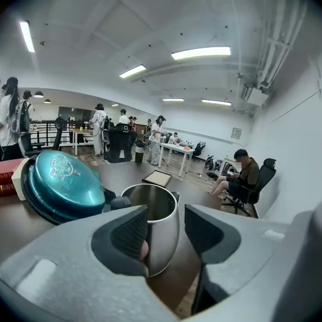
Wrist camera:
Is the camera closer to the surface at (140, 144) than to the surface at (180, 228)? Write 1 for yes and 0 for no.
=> 0
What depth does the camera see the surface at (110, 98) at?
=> 3.41 metres
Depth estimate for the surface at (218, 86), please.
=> 2.76 metres
